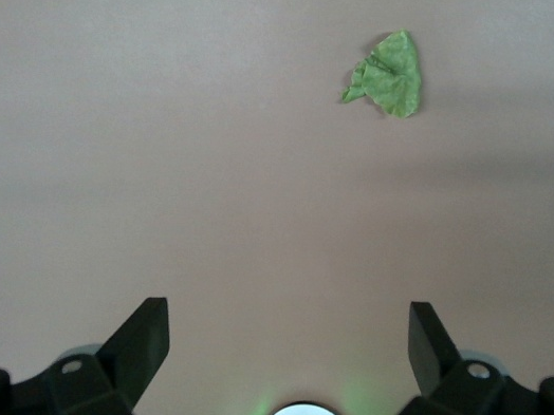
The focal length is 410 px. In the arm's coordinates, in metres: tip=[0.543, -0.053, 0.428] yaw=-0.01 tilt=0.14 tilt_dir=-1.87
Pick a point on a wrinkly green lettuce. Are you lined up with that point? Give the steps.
Wrinkly green lettuce: pixel (386, 77)
Going straight down, the gripper lands at: (320, 143)
Gap right in the picture ≈ 0.090 m
Gap up in the picture ≈ 0.091 m
Picture right, in the arm's axes = (cos(yaw), sin(yaw)) = (cos(-0.01), sin(-0.01)) = (1.000, -0.010)
Picture up, in the arm's axes = (-sin(yaw), cos(yaw)) = (0.010, 1.000)
Move = gap right * picture right + gap up * picture up = 0.090 * (1.000, -0.010) + 0.091 * (0.010, 1.000) = (0.091, 0.090) m
Goal = tip + move = (0.543, -0.053) + (0.091, 0.090) = (0.634, 0.037) m
Length of the move = sqrt(0.091^2 + 0.090^2) = 0.128 m
Lined up (within 0.02 m)? 0.128 >= 0.02, so no
